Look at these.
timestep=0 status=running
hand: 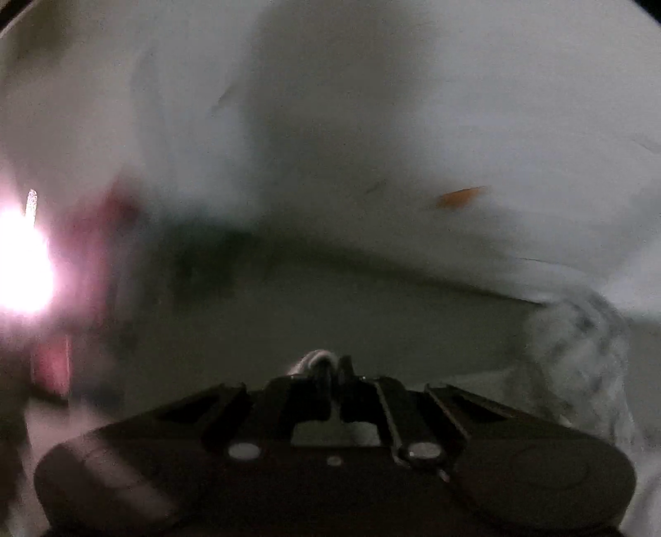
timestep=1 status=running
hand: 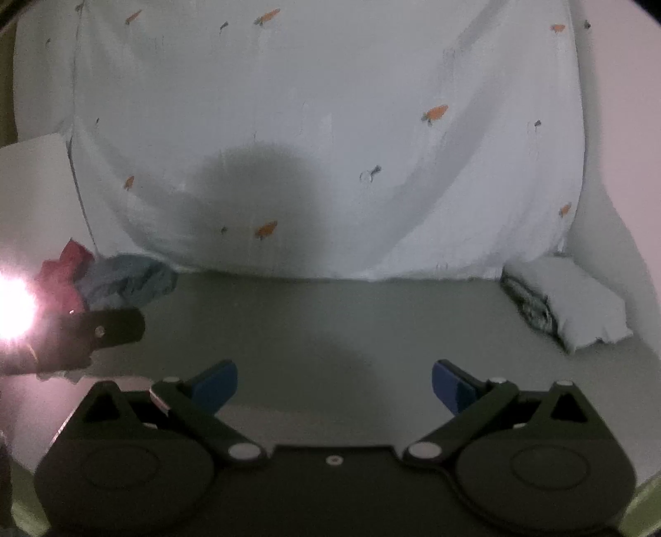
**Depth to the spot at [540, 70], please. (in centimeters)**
53.0

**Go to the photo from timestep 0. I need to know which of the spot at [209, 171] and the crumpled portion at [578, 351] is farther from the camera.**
spot at [209, 171]

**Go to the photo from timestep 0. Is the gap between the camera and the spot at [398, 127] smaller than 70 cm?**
yes

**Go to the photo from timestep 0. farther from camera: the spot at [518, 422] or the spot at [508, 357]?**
spot at [508, 357]

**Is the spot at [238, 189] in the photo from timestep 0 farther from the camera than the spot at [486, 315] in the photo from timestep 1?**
no

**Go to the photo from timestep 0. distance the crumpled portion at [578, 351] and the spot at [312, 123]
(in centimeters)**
49.6

